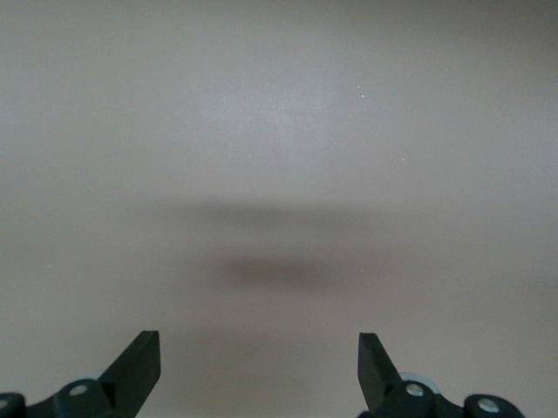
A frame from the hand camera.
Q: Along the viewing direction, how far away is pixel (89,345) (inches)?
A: about 19.2 inches
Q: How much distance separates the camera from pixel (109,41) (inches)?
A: about 16.6 inches
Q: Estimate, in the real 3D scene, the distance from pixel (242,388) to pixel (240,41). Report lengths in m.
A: about 0.484 metres
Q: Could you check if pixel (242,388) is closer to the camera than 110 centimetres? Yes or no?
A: yes
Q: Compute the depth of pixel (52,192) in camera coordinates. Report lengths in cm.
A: about 45.1 centimetres
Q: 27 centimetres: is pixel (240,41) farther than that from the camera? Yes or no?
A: yes
